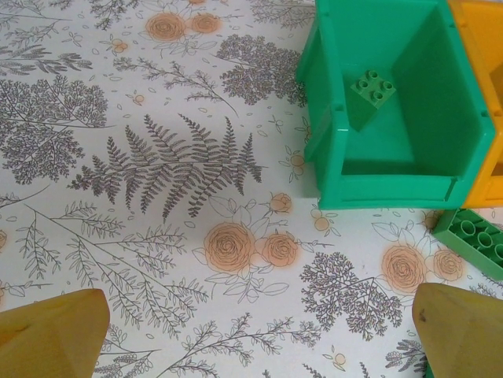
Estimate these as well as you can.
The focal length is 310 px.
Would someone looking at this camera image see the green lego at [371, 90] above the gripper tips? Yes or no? yes
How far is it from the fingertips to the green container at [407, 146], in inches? around 10.4 in
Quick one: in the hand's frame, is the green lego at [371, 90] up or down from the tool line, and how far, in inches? 1.3 in up
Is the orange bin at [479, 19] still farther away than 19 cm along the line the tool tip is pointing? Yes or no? yes
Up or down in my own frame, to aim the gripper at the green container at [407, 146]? down
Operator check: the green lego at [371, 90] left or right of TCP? right
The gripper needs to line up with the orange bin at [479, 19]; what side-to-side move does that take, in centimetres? 20.5 cm to the right
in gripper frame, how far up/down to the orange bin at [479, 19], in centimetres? 9.0 cm up
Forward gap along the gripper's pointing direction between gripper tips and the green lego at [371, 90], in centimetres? around 21.0 cm
